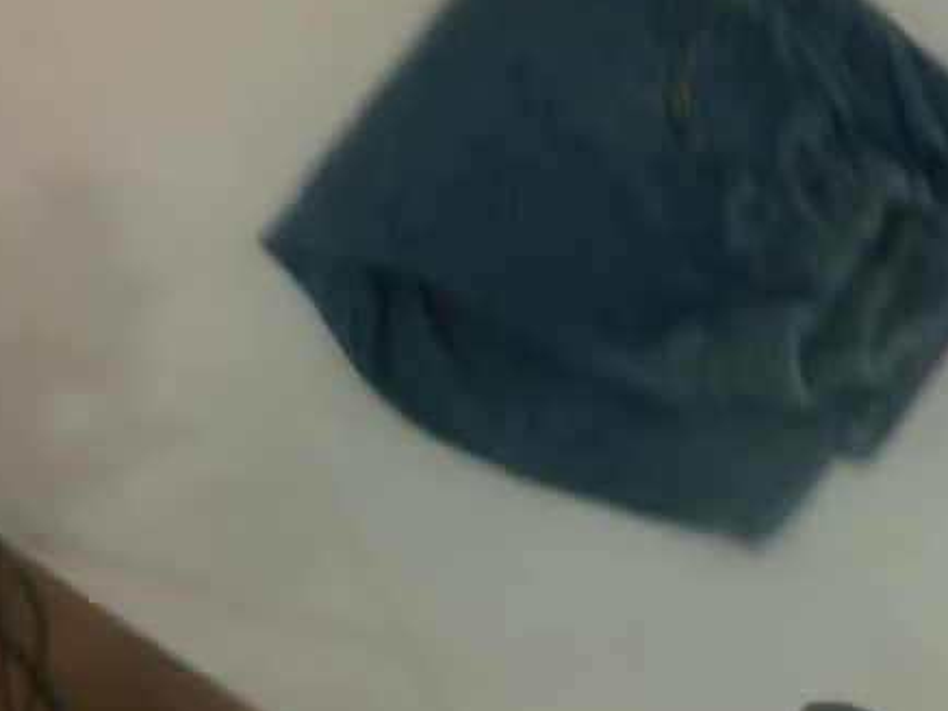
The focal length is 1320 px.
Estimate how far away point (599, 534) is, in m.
0.551
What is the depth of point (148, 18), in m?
0.619
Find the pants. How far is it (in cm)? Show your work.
Position in the image: (664, 213)
Edge pixels: (417, 45), (916, 391)
Size in pixels = √((916 − 417)² + (391 − 45)²) = 607 px
Actual size ≈ 27.7 cm
Depth = focal length × actual size / size in pixels = 1320 × 27.7 / 607 = 60.2 cm
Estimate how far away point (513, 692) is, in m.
0.536
